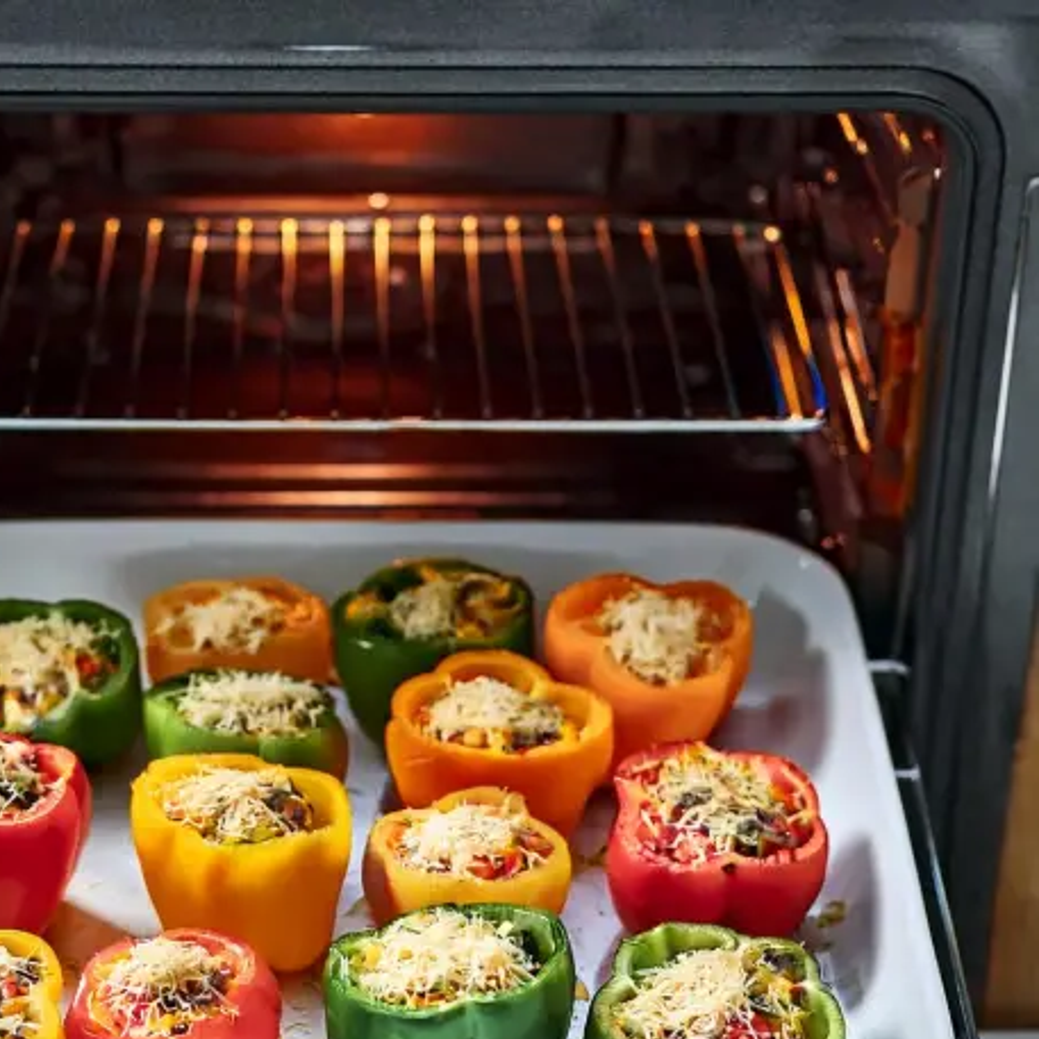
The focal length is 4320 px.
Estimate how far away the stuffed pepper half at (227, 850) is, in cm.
162.2
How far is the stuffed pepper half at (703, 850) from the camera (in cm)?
162.3
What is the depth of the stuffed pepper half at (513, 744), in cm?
168.3
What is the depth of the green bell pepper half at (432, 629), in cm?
175.5
